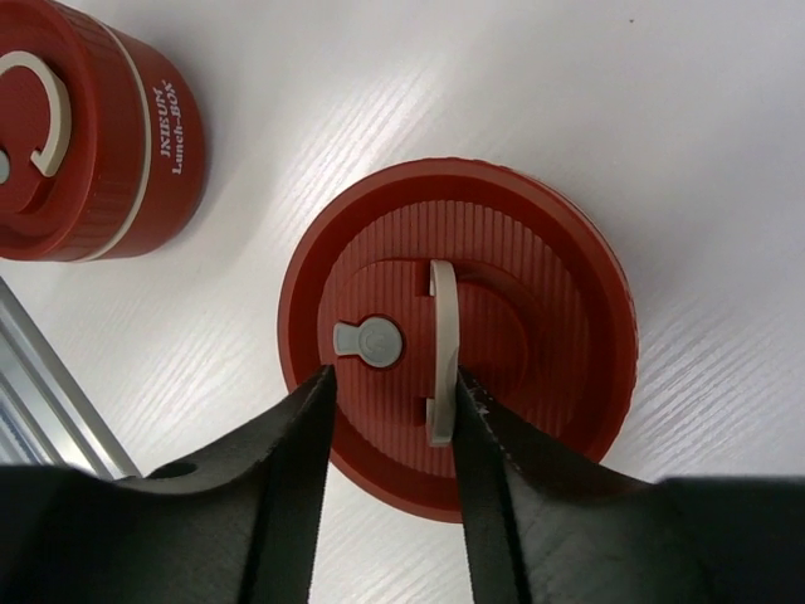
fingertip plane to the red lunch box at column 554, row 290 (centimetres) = 1.5
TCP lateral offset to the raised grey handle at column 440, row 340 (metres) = right: 0.014
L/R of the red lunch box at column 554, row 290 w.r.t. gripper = right
